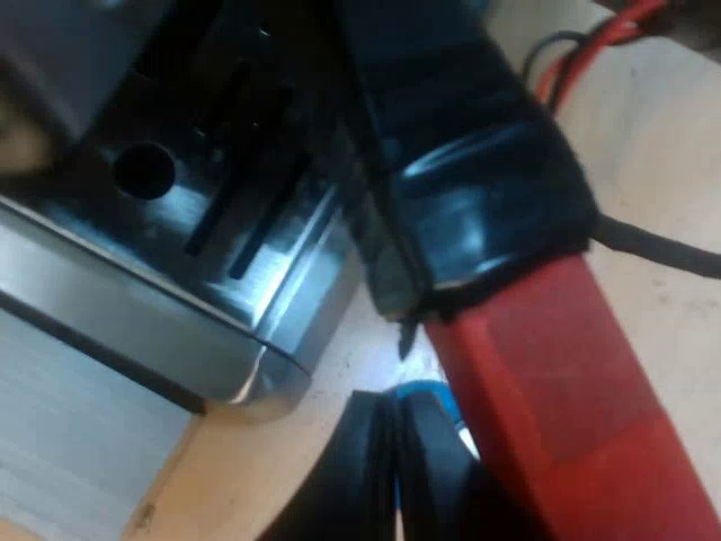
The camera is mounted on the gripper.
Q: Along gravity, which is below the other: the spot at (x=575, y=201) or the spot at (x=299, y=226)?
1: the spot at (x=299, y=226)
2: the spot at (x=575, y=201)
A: 1
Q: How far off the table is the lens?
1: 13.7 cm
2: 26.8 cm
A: 2
